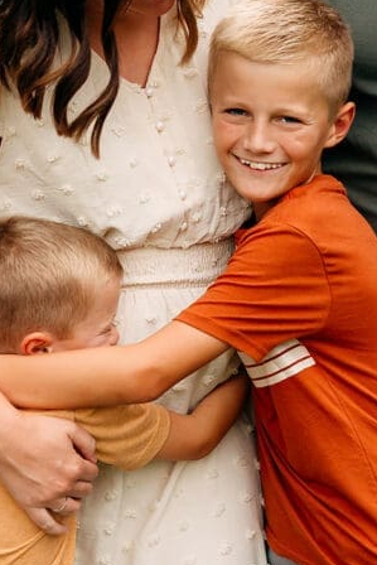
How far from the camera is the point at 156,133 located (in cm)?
249

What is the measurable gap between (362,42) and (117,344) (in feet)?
2.62

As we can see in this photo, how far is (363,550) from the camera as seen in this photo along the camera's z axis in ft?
8.18

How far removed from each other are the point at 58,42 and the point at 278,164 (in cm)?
44

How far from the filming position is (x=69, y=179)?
2.42 m

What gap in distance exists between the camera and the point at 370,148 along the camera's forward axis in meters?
2.74

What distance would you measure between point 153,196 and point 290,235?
0.27 metres

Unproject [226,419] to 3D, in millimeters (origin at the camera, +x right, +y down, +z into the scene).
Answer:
(69, 246, 2519)

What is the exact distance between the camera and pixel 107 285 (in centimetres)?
233

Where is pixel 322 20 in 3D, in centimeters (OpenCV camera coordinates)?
(24, -48, 248)

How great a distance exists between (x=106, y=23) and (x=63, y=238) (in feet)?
1.22

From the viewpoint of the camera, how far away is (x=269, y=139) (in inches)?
94.3

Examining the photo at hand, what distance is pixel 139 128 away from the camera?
8.10 feet

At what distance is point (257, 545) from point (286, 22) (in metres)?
0.97

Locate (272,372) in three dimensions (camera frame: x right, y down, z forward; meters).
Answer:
(0.15, 0.16, 2.44)

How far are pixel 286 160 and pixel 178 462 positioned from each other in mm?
571

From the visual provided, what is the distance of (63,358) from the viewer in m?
2.24

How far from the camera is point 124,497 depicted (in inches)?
97.5
